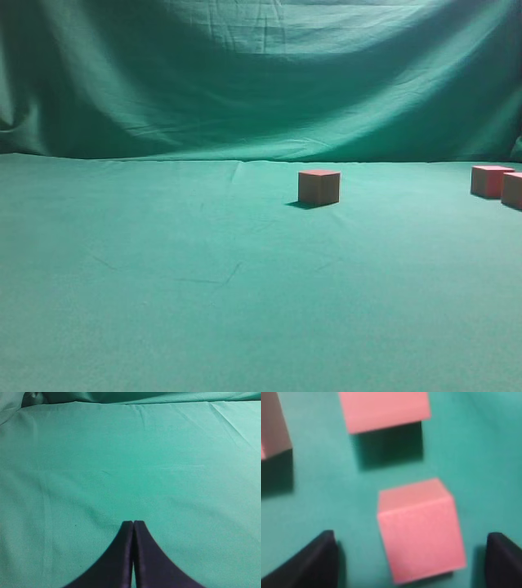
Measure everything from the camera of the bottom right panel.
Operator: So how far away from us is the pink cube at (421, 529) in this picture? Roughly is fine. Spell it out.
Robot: eleven centimetres
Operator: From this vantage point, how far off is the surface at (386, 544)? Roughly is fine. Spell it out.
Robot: eleven centimetres
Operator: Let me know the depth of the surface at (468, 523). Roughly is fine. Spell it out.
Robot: fourteen centimetres
